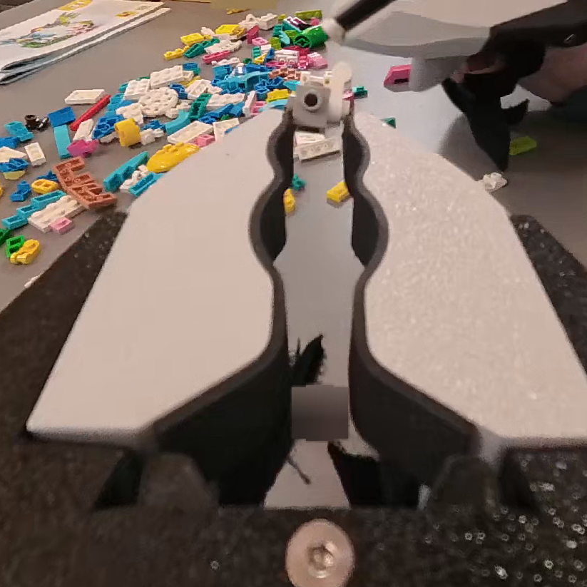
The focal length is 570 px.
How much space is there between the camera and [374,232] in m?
0.095

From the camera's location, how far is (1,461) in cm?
6.7

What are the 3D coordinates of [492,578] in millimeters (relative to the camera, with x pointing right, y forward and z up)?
(17, 55, -23)

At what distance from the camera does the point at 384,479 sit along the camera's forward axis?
0.183 metres

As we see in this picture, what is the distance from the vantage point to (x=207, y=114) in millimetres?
357

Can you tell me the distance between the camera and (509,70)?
234mm

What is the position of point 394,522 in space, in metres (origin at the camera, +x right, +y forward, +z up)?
(0.010, 0.058, -0.019)

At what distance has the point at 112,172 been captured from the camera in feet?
1.069

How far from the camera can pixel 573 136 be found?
29.5 centimetres

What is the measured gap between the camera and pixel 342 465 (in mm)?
188

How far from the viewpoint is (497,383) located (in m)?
0.072
